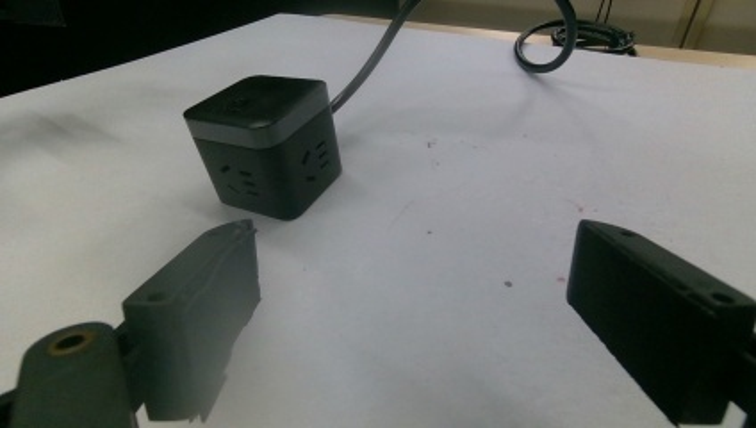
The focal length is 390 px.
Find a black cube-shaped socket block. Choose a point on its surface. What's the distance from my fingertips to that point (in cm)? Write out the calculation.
Where the fingertips would meet: at (408, 236), depth ~ 11.2 cm
Black cube-shaped socket block: at (261, 125), depth ~ 17.6 cm
Ahead = object depth - fingertip depth = 17.6 - 11.2 = 6.4 cm
Right of the fingertips ~ -6.2 cm
Down from the fingertips ~ -4.6 cm
Total distance = sqrt(ahead**2 + right**2 + down**2) = sqrt(6.4**2 + (-6.2)**2 + (-4.6)**2) = 10.0 cm
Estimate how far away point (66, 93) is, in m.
0.428
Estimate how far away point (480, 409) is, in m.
0.124
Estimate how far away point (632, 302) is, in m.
0.078
